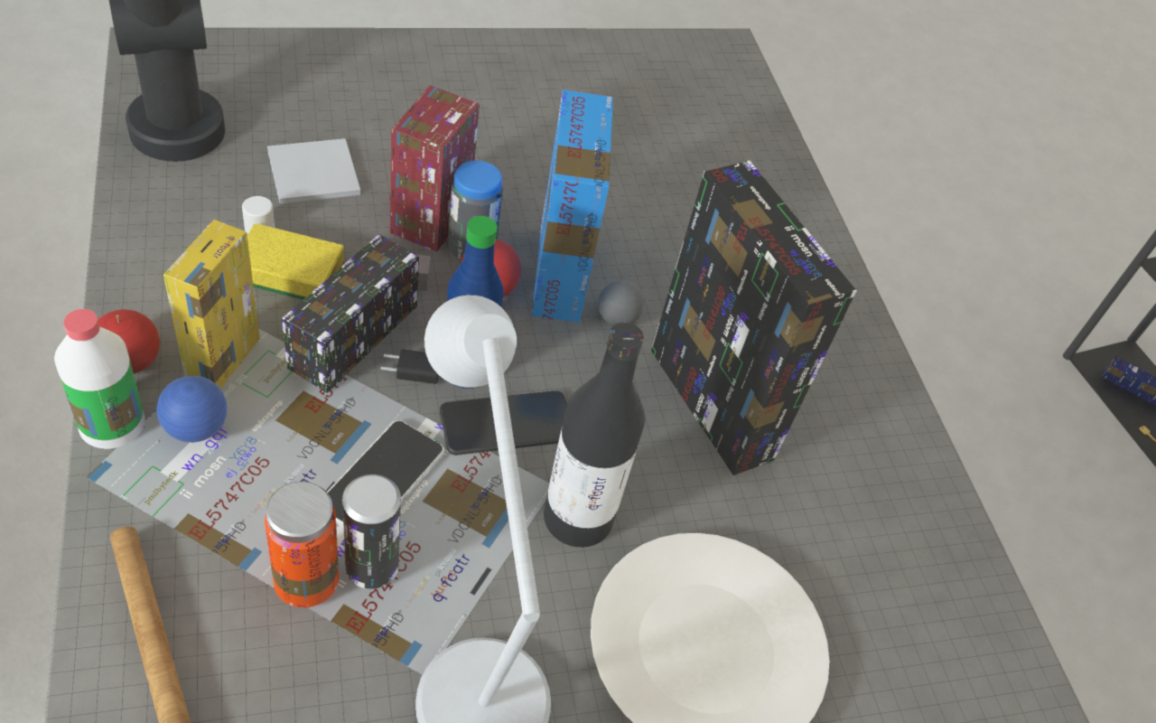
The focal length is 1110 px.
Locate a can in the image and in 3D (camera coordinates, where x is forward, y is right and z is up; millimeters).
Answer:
[371, 530], at (1019, -189, -155)

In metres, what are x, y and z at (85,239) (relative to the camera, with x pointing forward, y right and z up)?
(2.418, -1.071, 0.264)

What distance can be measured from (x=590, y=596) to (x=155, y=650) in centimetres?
41.7

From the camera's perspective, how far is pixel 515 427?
1249mm

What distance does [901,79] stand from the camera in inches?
127.70

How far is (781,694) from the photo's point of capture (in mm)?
1090

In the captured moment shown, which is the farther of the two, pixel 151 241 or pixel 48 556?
pixel 48 556

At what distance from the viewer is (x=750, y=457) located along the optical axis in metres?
1.24

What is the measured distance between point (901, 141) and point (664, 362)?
6.508ft

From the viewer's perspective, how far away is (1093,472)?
240.1 centimetres

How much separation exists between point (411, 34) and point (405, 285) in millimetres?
582

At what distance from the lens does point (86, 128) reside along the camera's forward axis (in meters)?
2.64

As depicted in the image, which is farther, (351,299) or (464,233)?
(464,233)

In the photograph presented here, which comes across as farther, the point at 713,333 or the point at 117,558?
the point at 713,333

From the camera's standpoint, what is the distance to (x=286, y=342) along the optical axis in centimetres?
122.9

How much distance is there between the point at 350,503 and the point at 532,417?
0.984ft

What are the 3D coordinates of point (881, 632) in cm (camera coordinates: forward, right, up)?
(116.0, 31.7, -28.2)

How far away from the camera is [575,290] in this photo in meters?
1.33
